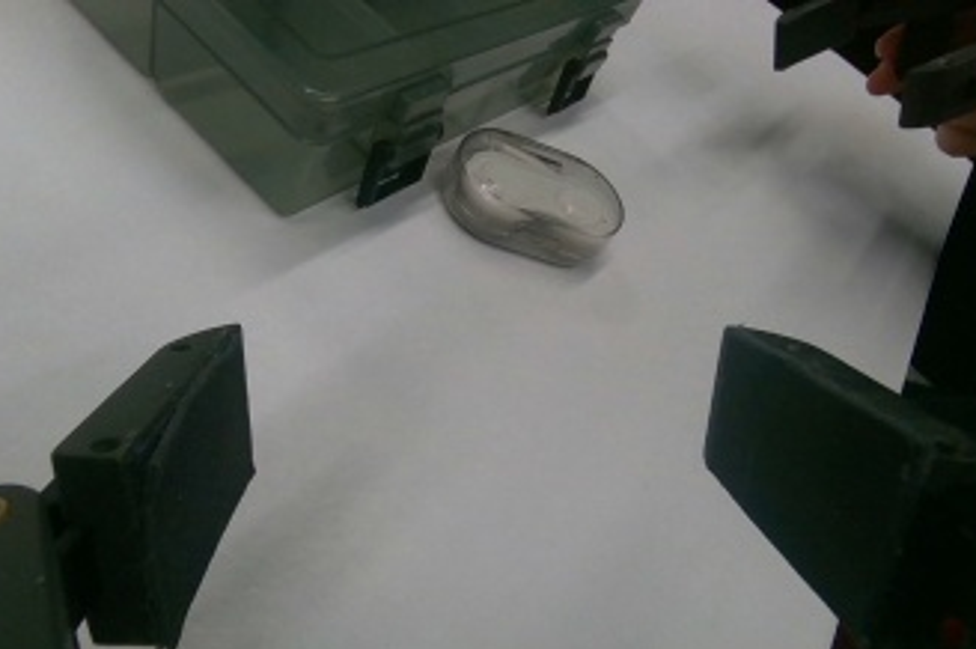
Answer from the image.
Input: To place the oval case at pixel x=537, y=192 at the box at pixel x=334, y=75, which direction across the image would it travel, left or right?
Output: left
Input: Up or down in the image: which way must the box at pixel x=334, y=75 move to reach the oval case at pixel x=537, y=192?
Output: down
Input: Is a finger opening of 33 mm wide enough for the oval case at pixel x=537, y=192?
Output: no
